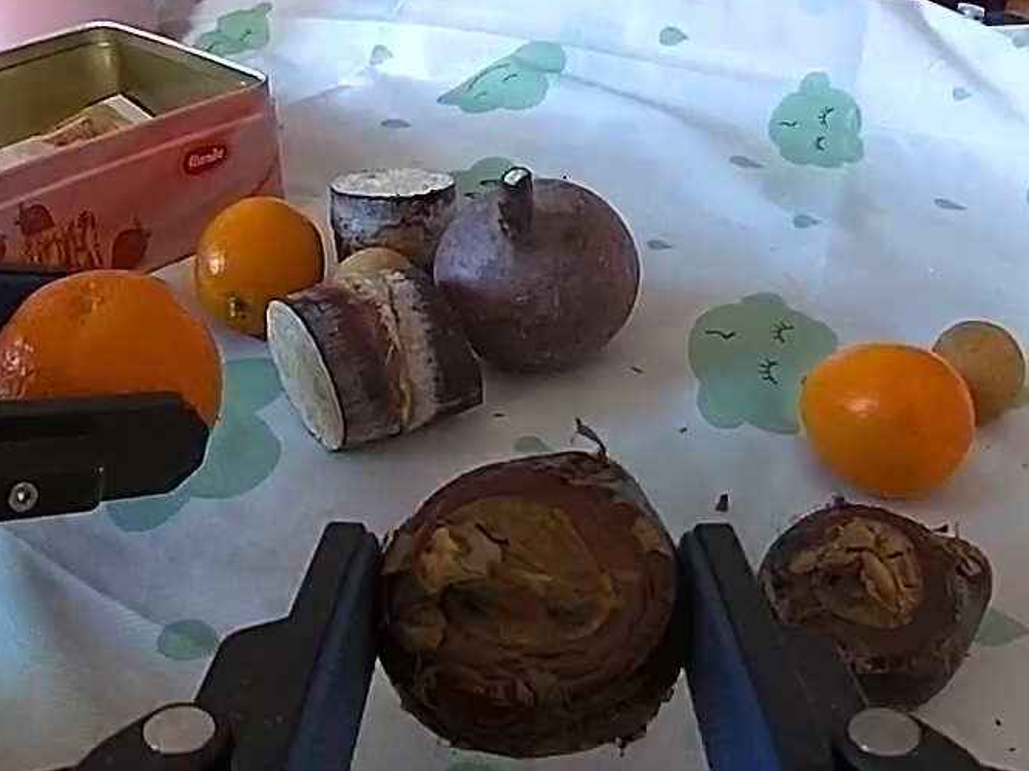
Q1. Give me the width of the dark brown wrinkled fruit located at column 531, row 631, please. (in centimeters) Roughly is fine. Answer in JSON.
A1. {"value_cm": 3}

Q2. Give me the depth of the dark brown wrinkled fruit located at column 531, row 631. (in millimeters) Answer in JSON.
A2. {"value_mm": 100}

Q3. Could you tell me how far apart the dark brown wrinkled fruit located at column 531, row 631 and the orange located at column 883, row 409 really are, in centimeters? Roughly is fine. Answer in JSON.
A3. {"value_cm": 12}

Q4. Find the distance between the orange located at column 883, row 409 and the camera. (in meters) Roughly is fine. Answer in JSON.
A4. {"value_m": 0.19}

